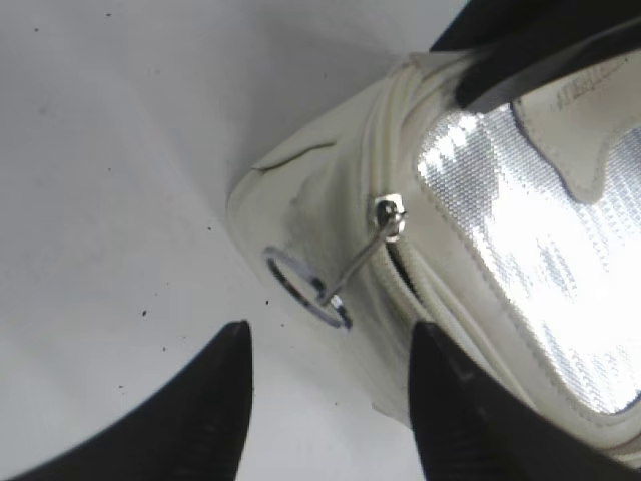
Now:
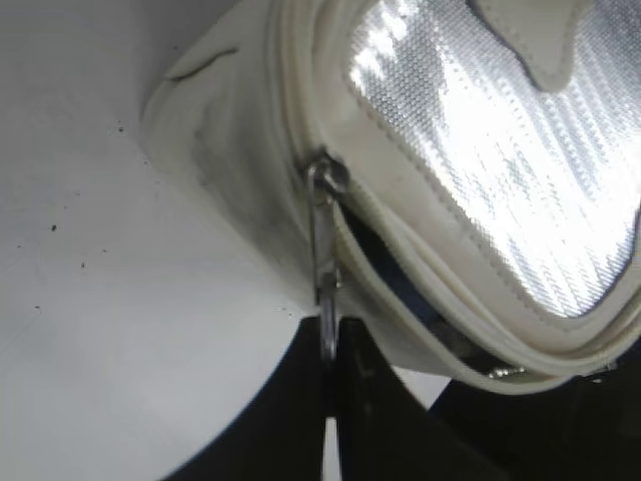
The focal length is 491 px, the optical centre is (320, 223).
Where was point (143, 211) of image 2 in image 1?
[221, 299]
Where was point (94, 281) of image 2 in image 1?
[174, 361]
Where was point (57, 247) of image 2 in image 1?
[146, 329]
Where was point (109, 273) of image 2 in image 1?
[187, 354]
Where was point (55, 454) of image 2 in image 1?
out of view
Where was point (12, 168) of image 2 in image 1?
[118, 259]
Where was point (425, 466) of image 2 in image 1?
on the gripper
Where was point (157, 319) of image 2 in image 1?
hidden
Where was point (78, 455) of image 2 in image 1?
out of view
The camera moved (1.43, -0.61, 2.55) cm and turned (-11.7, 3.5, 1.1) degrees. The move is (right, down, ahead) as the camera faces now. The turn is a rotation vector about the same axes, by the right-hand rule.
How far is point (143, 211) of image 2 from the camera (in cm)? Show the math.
Same point in image 1: (221, 299)
Lens distortion: small
With the camera's turn undone = (221, 299) rotated by (11.7, -3.5, -1.1) degrees = (191, 201)
Disparity in x = 191 - 143 = 48 px
Pixels from centre = 191 - 320 = -129 px
Depth = (focal length · move right - pixels from centre · move ahead) / disparity = (491 · 1.43 - (-129) · 2.55) / 48 = (702.13 - (-328.95)) / 48 = 1031.08 / 48 = 21.5 cm
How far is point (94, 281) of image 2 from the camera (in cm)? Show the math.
Same point in image 1: (174, 361)
Lens distortion: small
With the camera's turn undone = (174, 361) rotated by (11.7, -3.5, -1.1) degrees = (148, 262)
Disparity in x = 148 - 94 = 54 px
Pixels from centre = 148 - 320 = -172 px
Depth = (focal length · move right - pixels from centre · move ahead) / disparity = (491 · 1.43 - (-172) · 2.55) / 54 = (702.13 - (-438.6)) / 54 = 1140.73 / 54 = 21.1 cm
